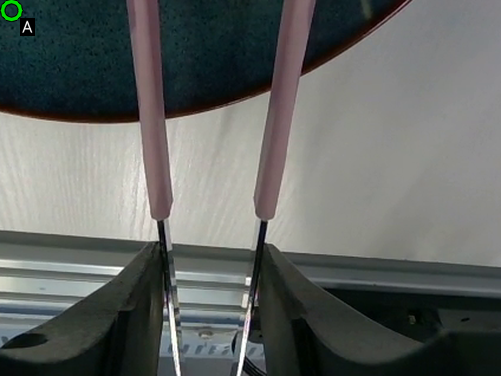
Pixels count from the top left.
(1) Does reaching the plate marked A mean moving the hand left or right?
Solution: Left.
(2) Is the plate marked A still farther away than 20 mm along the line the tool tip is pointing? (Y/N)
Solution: Y.
